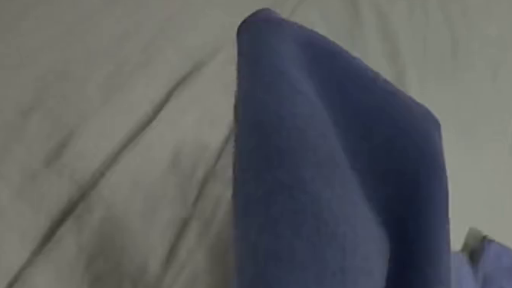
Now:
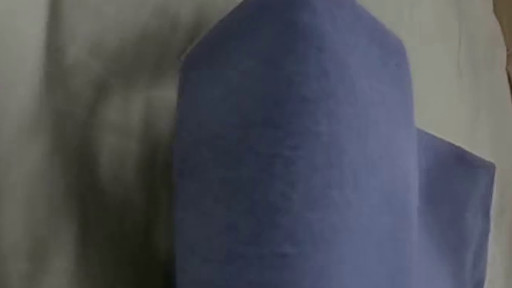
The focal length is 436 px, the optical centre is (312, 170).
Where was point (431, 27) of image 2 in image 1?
out of view
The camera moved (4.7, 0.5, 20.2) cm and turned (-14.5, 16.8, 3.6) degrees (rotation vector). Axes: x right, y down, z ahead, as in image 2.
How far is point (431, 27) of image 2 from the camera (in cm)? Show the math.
Match in image 1: out of view, so can't triangulate
Estimated depth ≈ 31.4 cm
